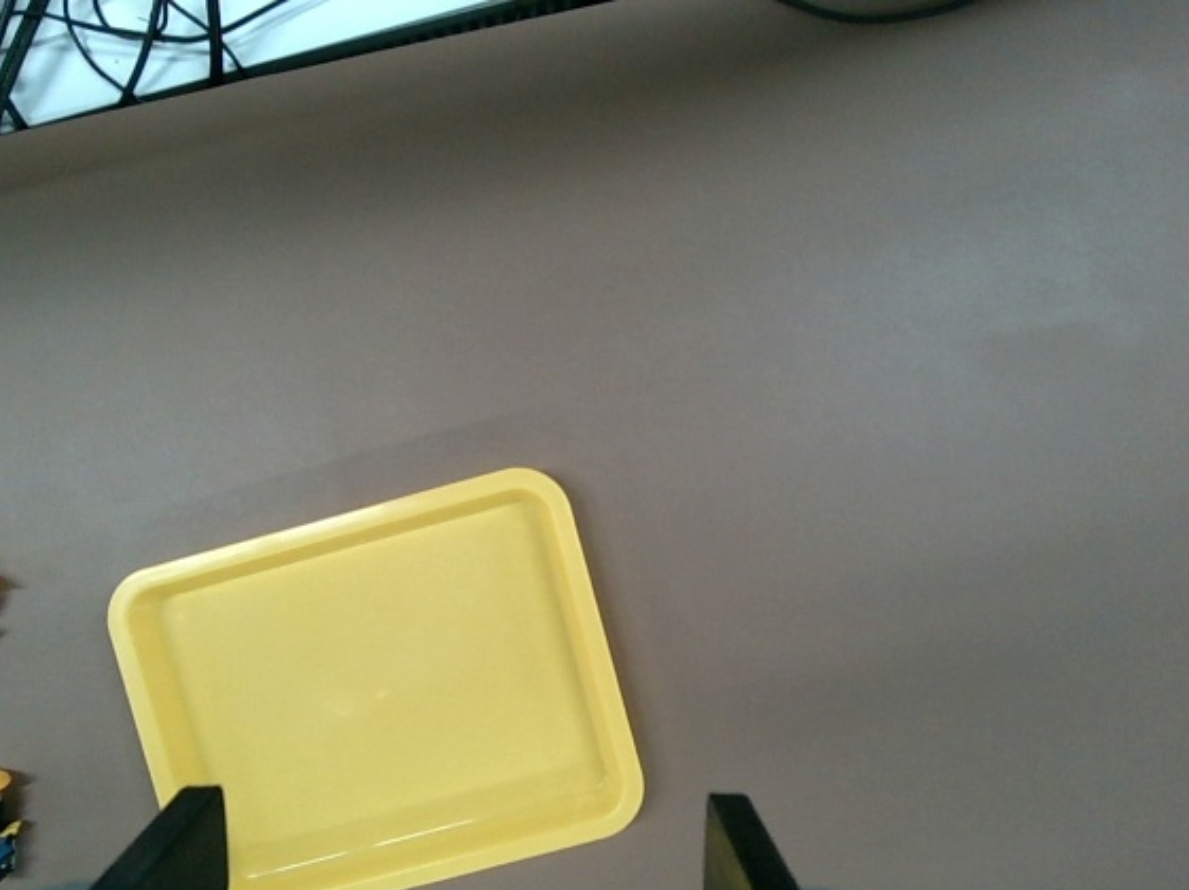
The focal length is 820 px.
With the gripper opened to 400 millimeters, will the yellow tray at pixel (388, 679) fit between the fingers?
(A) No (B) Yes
(B)
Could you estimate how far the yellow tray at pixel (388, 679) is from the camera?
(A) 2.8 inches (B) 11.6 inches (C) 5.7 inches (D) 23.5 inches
(D)
